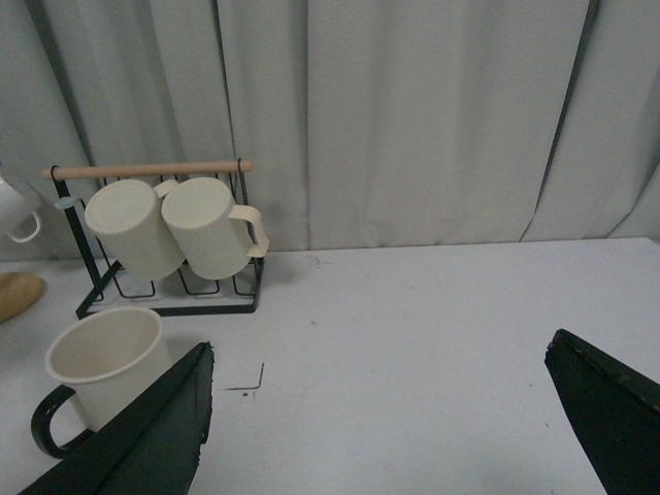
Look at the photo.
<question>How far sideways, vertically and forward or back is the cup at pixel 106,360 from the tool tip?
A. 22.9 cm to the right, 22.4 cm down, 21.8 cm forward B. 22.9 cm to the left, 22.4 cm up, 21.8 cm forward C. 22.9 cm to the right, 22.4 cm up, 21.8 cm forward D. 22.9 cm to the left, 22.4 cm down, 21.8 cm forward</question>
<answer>D</answer>
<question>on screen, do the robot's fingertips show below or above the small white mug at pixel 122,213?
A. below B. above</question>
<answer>A</answer>
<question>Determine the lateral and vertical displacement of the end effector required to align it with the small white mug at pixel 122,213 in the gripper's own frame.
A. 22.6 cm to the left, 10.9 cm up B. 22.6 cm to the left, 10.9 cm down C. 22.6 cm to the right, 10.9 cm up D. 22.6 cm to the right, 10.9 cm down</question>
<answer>B</answer>
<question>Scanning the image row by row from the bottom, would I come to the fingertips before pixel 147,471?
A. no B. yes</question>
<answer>A</answer>
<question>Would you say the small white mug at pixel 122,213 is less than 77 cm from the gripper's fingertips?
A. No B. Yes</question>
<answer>B</answer>
